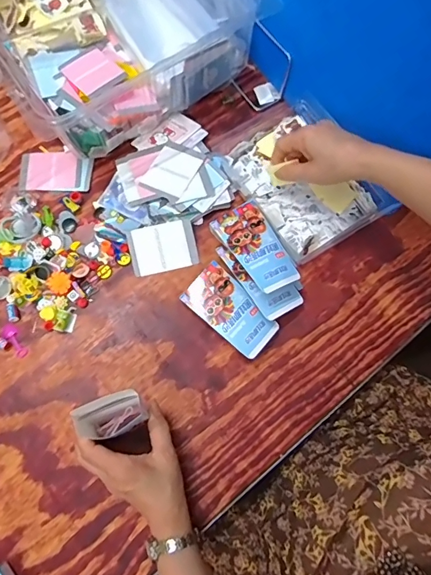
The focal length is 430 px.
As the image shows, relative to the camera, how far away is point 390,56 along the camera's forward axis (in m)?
0.527

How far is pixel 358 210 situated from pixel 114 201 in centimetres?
33.5

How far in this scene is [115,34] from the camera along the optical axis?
63.0 centimetres

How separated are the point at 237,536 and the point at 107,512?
0.532ft

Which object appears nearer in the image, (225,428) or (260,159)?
(225,428)

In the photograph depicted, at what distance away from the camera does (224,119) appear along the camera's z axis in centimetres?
65.2

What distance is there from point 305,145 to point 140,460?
397mm

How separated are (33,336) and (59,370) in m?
0.057

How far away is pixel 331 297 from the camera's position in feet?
1.878

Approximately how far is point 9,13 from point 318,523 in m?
0.772

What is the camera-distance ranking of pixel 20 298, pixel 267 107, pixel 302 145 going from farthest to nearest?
pixel 267 107 > pixel 20 298 > pixel 302 145

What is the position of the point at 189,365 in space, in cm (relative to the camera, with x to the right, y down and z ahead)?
(-3.3, 9.9, 54.3)

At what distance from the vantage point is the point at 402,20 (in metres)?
0.495

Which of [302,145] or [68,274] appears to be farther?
[68,274]

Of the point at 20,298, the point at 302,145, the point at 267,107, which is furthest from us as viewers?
the point at 267,107

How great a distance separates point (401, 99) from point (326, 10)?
14.7cm

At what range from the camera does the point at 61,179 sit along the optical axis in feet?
2.033

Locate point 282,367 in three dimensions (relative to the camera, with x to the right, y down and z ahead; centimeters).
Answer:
(8.5, 10.1, 54.2)

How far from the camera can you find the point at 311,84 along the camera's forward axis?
60.9 cm

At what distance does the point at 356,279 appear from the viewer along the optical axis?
57.8 centimetres

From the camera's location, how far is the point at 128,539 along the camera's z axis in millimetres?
489

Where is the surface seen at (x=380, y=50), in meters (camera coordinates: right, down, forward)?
(0.204, -0.294, 0.530)
